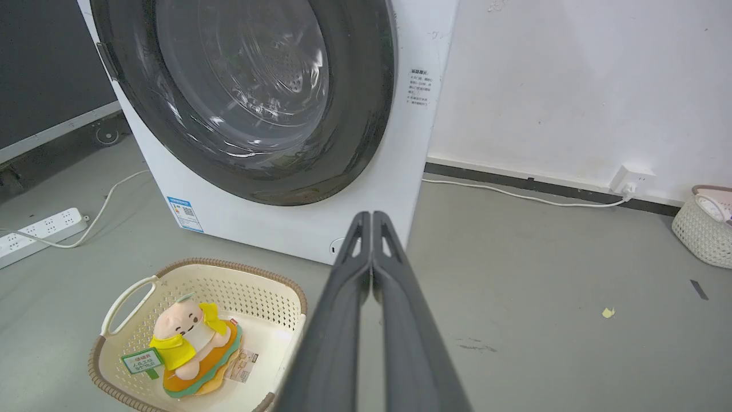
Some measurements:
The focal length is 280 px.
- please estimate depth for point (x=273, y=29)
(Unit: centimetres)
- 42.3 cm.
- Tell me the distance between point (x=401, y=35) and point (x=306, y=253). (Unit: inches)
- 19.8 in.
